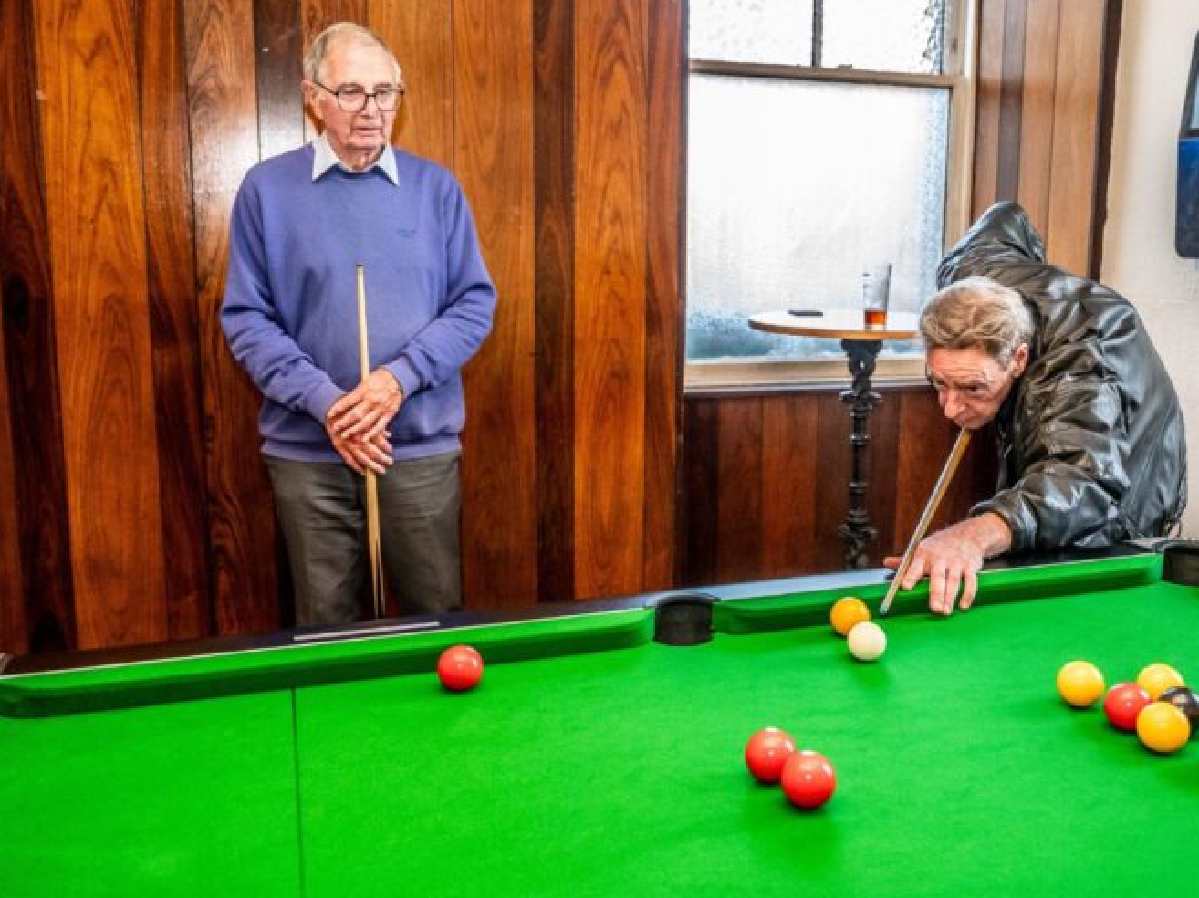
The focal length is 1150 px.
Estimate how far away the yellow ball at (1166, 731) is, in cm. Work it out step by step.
Edge pixels: (1136, 728), (1190, 728)
True span ≈ 5.7 cm
Apparent span = 1190 − 1136 = 54 px
Distance from the camera = focal length × true span / apparent span = 1150 × 5.7 / 54 = 121.4 cm
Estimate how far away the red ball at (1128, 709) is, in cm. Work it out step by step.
Edge pixels: (1137, 683), (1113, 728)
True span ≈ 5.6 cm
Apparent span = √((1137 − 1113)² + (728 − 683)²) = 51 px
Distance from the camera = focal length × true span / apparent span = 1150 × 5.6 / 51 = 126.3 cm
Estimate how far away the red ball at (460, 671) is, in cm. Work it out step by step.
Edge pixels: (460, 644), (460, 693)
True span ≈ 5.7 cm
Apparent span = 693 − 644 = 49 px
Distance from the camera = focal length × true span / apparent span = 1150 × 5.7 / 49 = 133.8 cm
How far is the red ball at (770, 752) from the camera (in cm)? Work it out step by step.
Edge pixels: (770, 726), (770, 785)
True span ≈ 5.8 cm
Apparent span = 785 − 726 = 59 px
Distance from the camera = focal length × true span / apparent span = 1150 × 5.8 / 59 = 113.1 cm
